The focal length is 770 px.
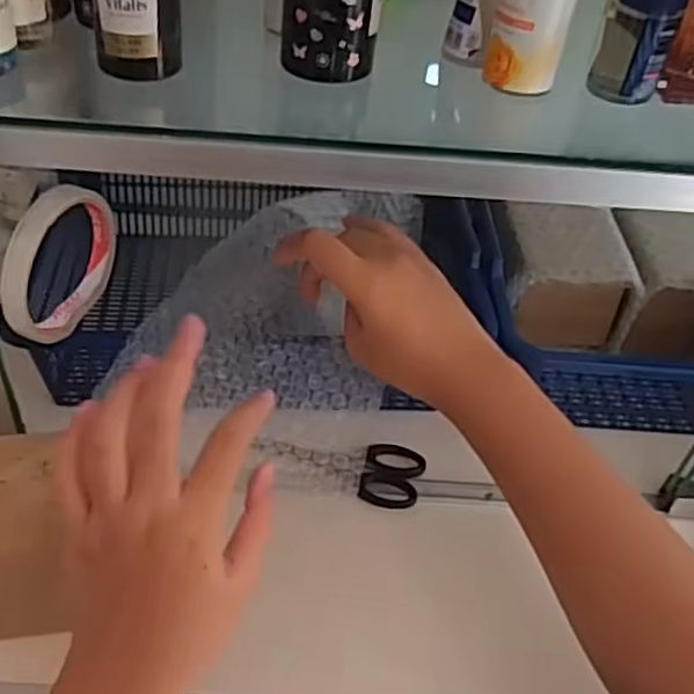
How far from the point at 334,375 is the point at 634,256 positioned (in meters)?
0.288

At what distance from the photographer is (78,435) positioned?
336 millimetres

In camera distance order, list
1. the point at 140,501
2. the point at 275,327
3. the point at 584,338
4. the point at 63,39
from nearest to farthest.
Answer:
1. the point at 140,501
2. the point at 63,39
3. the point at 275,327
4. the point at 584,338

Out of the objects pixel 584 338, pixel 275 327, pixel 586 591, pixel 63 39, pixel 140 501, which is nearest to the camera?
pixel 140 501

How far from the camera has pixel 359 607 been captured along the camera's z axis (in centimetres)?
47.5

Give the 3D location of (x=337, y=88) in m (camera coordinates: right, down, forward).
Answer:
(-0.007, -0.146, 0.440)

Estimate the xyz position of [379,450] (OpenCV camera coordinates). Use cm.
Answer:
(2.1, 7.6, 56.0)

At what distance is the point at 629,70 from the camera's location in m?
0.431

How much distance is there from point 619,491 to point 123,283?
34.8 centimetres

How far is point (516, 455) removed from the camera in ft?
1.411

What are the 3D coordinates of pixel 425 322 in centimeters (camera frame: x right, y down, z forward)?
(4.3, -1.3, 44.1)

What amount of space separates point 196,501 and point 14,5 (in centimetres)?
28.4

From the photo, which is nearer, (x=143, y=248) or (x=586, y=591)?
(x=586, y=591)

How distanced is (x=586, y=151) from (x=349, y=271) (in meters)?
0.170

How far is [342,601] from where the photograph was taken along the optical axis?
47.5 cm

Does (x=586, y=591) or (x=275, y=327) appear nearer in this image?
(x=586, y=591)

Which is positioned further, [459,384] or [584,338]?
[584,338]

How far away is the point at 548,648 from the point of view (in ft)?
1.492

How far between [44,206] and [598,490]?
0.326 meters

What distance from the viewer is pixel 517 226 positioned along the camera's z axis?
646mm

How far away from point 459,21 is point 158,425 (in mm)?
291

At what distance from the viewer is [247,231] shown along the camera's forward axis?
53.3 centimetres

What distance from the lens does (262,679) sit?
448mm
